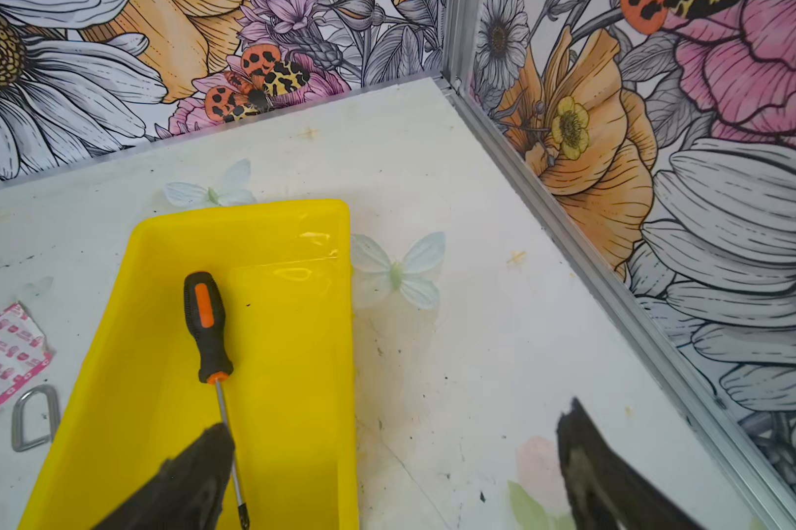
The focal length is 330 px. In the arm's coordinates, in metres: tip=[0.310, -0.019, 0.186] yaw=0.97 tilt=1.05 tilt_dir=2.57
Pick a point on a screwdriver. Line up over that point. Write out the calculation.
Screwdriver: at (207, 328)
Spot straight below the gripper: (401, 466)
Offset right in the image ≈ -0.160 m
Offset up in the image ≈ 0.093 m
Image right, in the arm's axes = (cos(yaw), sin(yaw)) = (cos(0.97), sin(0.97)) = (0.565, 0.825)
Image up, in the arm's axes = (-sin(yaw), cos(yaw)) = (-0.825, 0.565)
Move = offset right * image right + offset up * image up = -0.160 * (0.565, 0.825) + 0.093 * (-0.825, 0.565) = (-0.167, -0.079) m
New position = tip + move = (0.310, -0.019) + (-0.167, -0.079) = (0.143, -0.098) m
Distance to move = sqrt((-0.167)^2 + (-0.079)^2) = 0.185 m
Already lined up (within 0.02 m)? 0.185 >= 0.02, so no
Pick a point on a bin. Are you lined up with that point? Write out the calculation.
Bin: at (290, 323)
Spot straight below the gripper: (401, 466)
Offset right in the image ≈ -0.100 m
Offset up in the image ≈ 0.106 m
Image right, in the arm's axes = (cos(yaw), sin(yaw)) = (cos(0.97), sin(0.97)) = (0.565, 0.825)
Image up, in the arm's axes = (-sin(yaw), cos(yaw)) = (-0.825, 0.565)
Move = offset right * image right + offset up * image up = -0.100 * (0.565, 0.825) + 0.106 * (-0.825, 0.565) = (-0.144, -0.023) m
New position = tip + move = (0.310, -0.019) + (-0.144, -0.023) = (0.166, -0.042) m
Distance to move = sqrt((-0.144)^2 + (-0.023)^2) = 0.146 m
Lined up (within 0.02 m)? 0.146 >= 0.02, so no
